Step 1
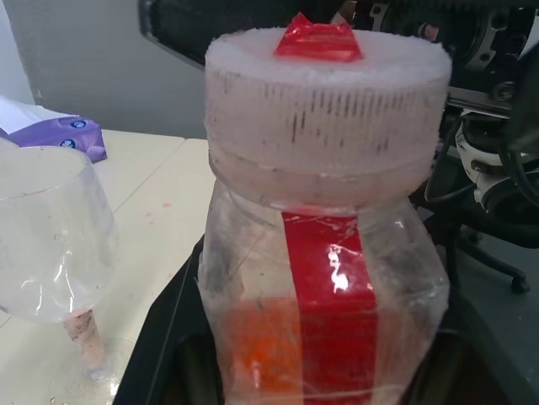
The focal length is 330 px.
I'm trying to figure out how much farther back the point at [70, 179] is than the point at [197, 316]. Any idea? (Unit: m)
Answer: 0.102m
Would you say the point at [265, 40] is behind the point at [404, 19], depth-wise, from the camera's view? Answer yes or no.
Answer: no
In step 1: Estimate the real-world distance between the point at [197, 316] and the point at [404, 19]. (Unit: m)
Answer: 0.114m
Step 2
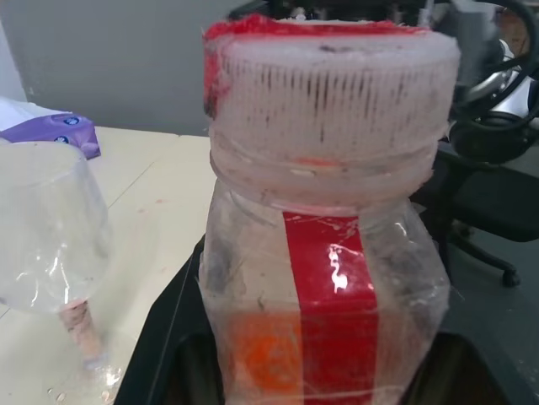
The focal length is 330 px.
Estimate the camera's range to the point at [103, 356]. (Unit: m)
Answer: 0.272m
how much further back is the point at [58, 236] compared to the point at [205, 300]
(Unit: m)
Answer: 0.113m
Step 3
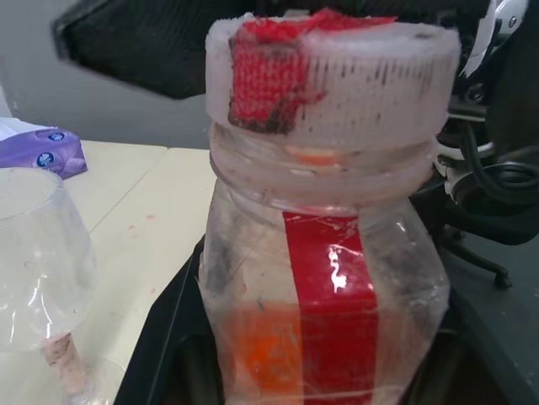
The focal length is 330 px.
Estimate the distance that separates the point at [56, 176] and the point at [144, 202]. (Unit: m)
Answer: 0.327m
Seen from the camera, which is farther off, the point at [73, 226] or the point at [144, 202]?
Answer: the point at [144, 202]
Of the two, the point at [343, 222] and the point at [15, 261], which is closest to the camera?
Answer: the point at [343, 222]
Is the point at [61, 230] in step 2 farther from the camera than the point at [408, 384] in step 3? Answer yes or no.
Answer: yes
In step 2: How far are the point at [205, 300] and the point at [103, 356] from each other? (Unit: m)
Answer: 0.264m
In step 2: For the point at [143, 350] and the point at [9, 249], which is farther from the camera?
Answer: the point at [9, 249]
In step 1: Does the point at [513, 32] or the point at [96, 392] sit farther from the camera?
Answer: the point at [96, 392]
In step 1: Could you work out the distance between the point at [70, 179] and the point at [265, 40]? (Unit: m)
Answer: 0.140m
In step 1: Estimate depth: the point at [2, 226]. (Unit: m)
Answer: 0.149m
